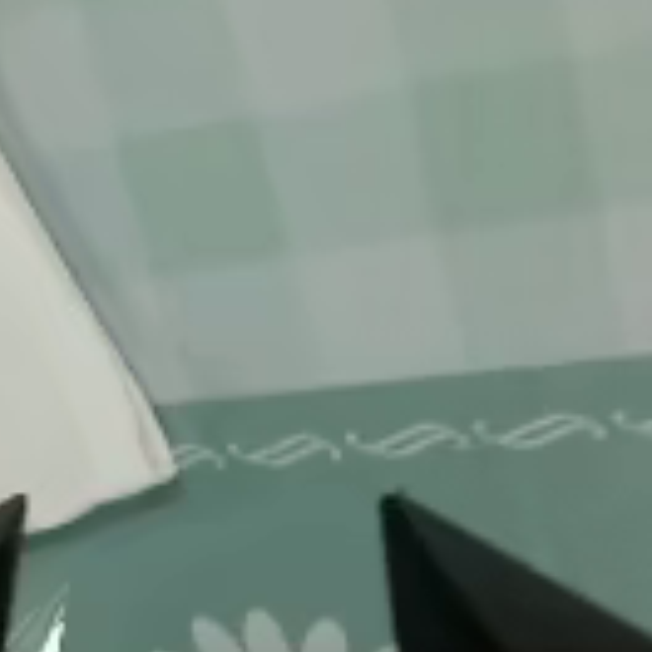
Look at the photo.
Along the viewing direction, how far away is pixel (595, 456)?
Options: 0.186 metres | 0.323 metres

0.323 metres

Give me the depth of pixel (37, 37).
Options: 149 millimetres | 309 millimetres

309 millimetres

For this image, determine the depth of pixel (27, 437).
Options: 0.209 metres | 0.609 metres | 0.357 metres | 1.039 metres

0.357 metres

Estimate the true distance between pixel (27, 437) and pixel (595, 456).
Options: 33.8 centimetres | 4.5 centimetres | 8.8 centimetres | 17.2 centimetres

17.2 centimetres

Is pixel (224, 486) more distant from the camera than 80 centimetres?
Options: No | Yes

No

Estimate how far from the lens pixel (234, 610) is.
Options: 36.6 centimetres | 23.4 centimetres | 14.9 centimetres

36.6 centimetres

